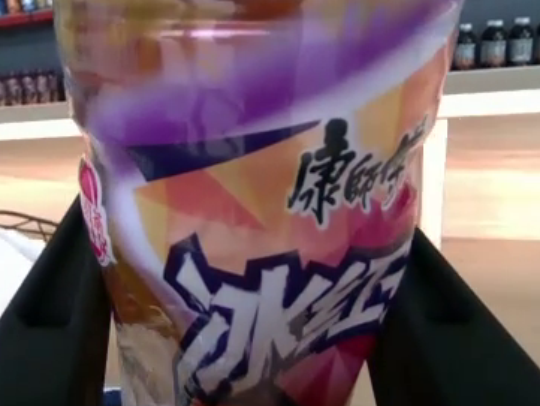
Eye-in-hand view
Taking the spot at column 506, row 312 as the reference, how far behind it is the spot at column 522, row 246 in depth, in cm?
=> 9.9 cm
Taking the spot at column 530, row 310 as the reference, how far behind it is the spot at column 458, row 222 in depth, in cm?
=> 12.0 cm
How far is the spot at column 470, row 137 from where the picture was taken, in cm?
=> 51.8 cm
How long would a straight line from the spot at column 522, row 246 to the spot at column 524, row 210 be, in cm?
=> 3.6 cm
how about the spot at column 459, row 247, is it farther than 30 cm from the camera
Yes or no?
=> Yes
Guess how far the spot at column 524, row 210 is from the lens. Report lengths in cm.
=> 53.7 cm
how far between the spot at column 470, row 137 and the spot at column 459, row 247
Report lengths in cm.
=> 11.3 cm
